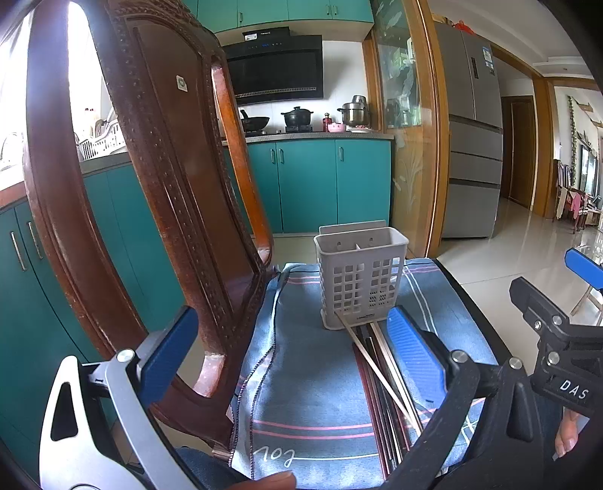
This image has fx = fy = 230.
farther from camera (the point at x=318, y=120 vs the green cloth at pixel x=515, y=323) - No green cloth in this image.
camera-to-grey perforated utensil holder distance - 34 cm.
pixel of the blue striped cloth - x=309, y=396
